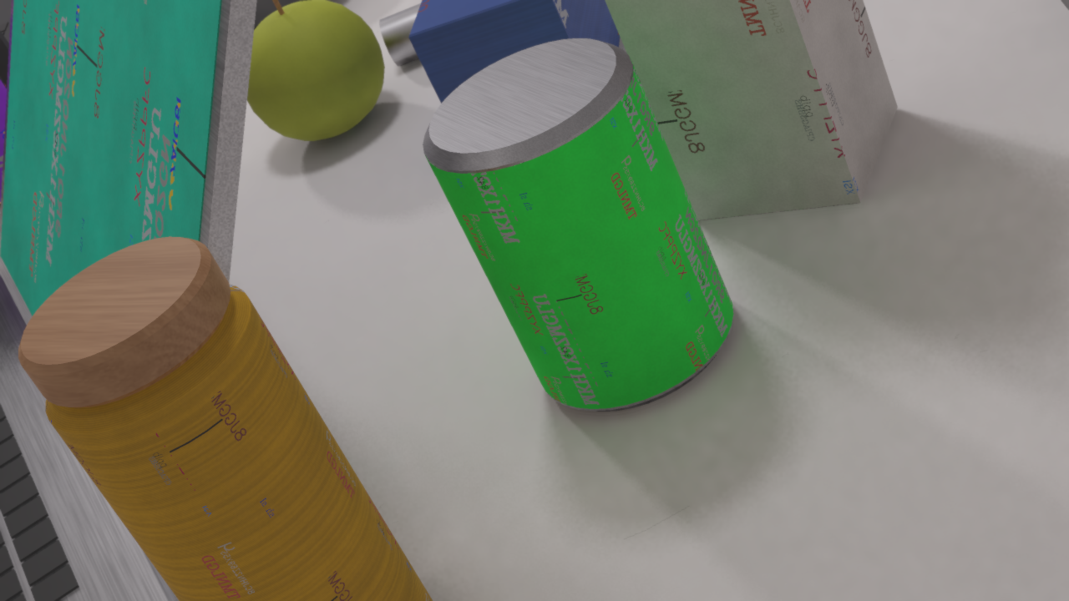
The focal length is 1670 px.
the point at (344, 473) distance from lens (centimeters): 48.0
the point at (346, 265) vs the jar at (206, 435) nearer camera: jar at (206, 435)
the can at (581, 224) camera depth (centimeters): 52.8
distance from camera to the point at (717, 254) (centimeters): 62.8
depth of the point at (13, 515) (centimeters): 65.3
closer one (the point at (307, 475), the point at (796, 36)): point at (307, 475)
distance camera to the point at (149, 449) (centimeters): 43.6
